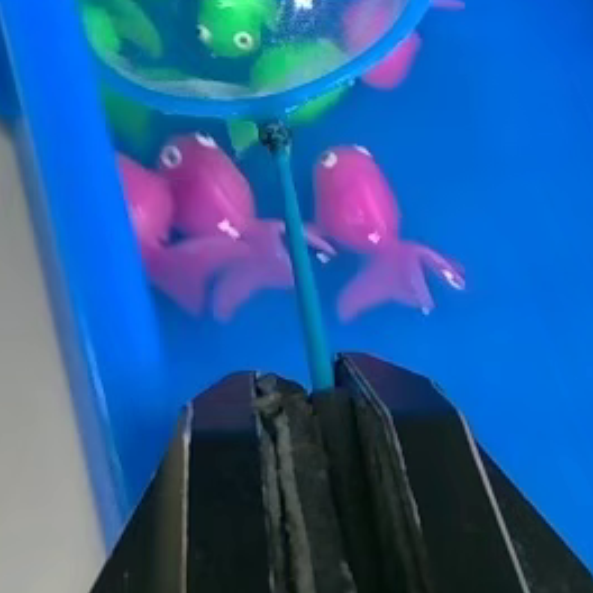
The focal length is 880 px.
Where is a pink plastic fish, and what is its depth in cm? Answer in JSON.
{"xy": [356, 212], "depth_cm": 19.3}
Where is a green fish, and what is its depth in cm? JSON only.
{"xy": [236, 10], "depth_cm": 17.5}
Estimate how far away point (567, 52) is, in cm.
24.2
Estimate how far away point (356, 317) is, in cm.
19.3
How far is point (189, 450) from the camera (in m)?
0.071
